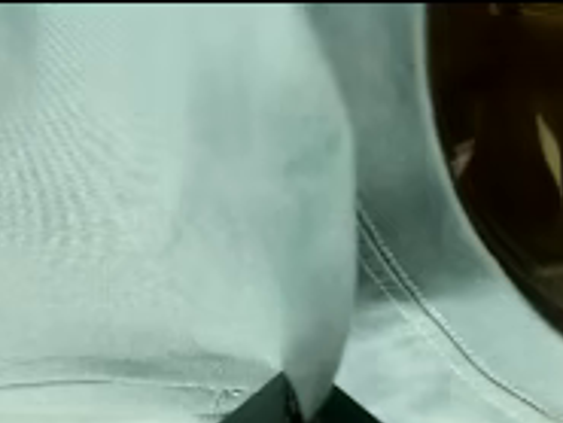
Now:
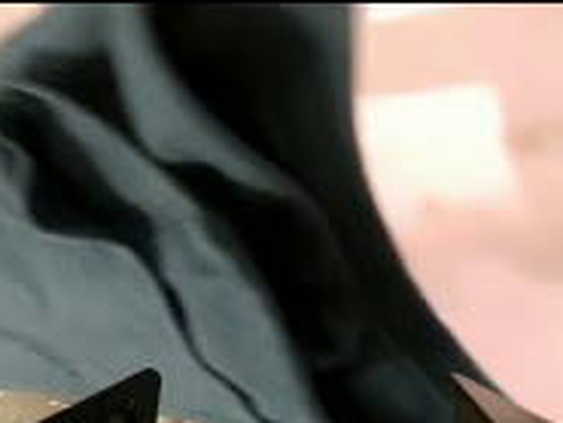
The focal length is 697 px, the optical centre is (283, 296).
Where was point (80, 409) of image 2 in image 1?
on the gripper
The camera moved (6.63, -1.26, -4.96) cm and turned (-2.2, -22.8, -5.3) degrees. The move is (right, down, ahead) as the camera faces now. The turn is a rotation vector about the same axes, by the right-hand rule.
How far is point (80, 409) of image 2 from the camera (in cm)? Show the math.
Match in image 1: it moves with the camera, so can't triangulate
Depth by eye ≈ 16.3 cm
